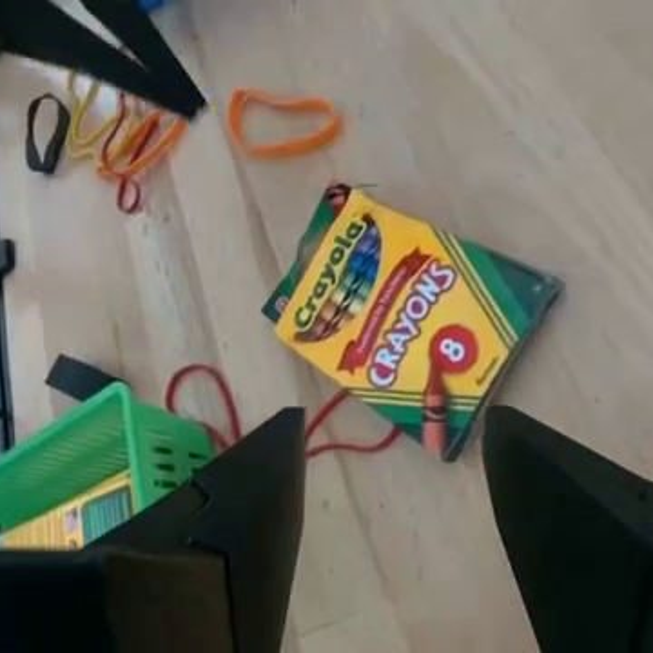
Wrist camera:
- How far forward of the tool tip is the yellow-and-green crayon box at <399, 300>, along the tool axis?
- The yellow-and-green crayon box at <399, 300>: 114mm.
- The green basket at <66, 474> is on the left or the right of the end effector?
- Going by the photo, left.
- From the camera, how far is the green basket at <66, 474>?
- Roughly 284mm from the viewpoint.
- Up or down, and how much, to bring the fingers in line with the green basket at <66, 474> in the wrist camera picture?
- Go 111mm down.
- am i left of the yellow-and-green crayon box at <399, 300>
- yes
